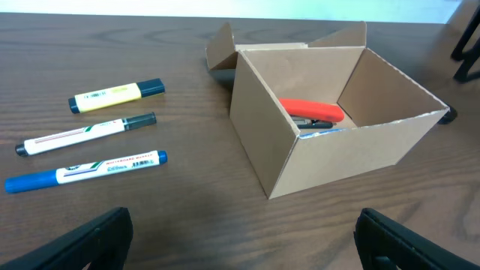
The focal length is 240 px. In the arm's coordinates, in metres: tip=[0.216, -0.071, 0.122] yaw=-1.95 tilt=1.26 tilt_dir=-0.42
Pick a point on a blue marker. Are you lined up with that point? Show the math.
Blue marker: at (50, 178)
Where the gripper would land if lowered vertically: below the picture
Gap right in the picture ≈ -0.161 m
Gap up in the picture ≈ 0.085 m
Picture right, in the arm's axes = (cos(yaw), sin(yaw)) = (cos(-1.95), sin(-1.95)) = (-0.370, -0.929)
Picture up, in the arm's axes = (-sin(yaw), cos(yaw)) = (0.929, -0.370)
Move = gap right × picture right + gap up × picture up = -0.161 × (-0.370, -0.929) + 0.085 × (0.929, -0.370) = (0.139, 0.118) m
Goal = tip + move = (0.216, -0.071) + (0.139, 0.118) = (0.355, 0.047) m
Length of the move = √(0.139² + 0.118²) = 0.182 m
Lined up (within 0.02 m)? 0.182 ≥ 0.02, so no
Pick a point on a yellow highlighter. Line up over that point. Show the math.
Yellow highlighter: at (88, 101)
Where the gripper would land if lowered vertically: below the picture
Gap right in the picture ≈ -0.174 m
Gap up in the picture ≈ 0.197 m
Picture right, in the arm's axes = (cos(yaw), sin(yaw)) = (cos(-1.95), sin(-1.95)) = (-0.370, -0.929)
Picture up, in the arm's axes = (-sin(yaw), cos(yaw)) = (0.929, -0.370)
Move = gap right × picture right + gap up × picture up = -0.174 × (-0.370, -0.929) + 0.197 × (0.929, -0.370) = (0.247, 0.089) m
Goal = tip + move = (0.216, -0.071) + (0.247, 0.089) = (0.463, 0.018) m
Length of the move = √(0.247² + 0.089²) = 0.263 m
Lined up before moving (within 0.02 m)? 0.263 ≥ 0.02, so no
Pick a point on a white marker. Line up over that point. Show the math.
White marker: at (34, 146)
Where the gripper would land if lowered vertically: below the picture
Gap right in the picture ≈ -0.195 m
Gap up in the picture ≈ 0.120 m
Picture right, in the arm's axes = (cos(yaw), sin(yaw)) = (cos(-1.95), sin(-1.95)) = (-0.370, -0.929)
Picture up, in the arm's axes = (-sin(yaw), cos(yaw)) = (0.929, -0.370)
Move = gap right × picture right + gap up × picture up = -0.195 × (-0.370, -0.929) + 0.120 × (0.929, -0.370) = (0.184, 0.137) m
Goal = tip + move = (0.216, -0.071) + (0.184, 0.137) = (0.400, 0.066) m
Length of the move = √(0.184² + 0.137²) = 0.229 m
Lined up before moving (within 0.02 m)? 0.229 ≥ 0.02, so no
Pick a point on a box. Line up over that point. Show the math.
Box: at (320, 71)
Where the gripper would land if lowered vertically: below the picture
Gap right in the picture ≈ 0.118 m
Gap up in the picture ≈ 0.259 m
Picture right, in the arm's axes = (cos(yaw), sin(yaw)) = (cos(-1.95), sin(-1.95)) = (-0.370, -0.929)
Picture up, in the arm's axes = (-sin(yaw), cos(yaw)) = (0.929, -0.370)
Move = gap right × picture right + gap up × picture up = 0.118 × (-0.370, -0.929) + 0.259 × (0.929, -0.370) = (0.197, -0.205) m
Goal = tip + move = (0.216, -0.071) + (0.197, -0.205) = (0.413, -0.276) m
Length of the move = √(0.197² + (-0.205)²) = 0.284 m
Lined up before moving (within 0.02 m)? 0.284 ≥ 0.02, so no
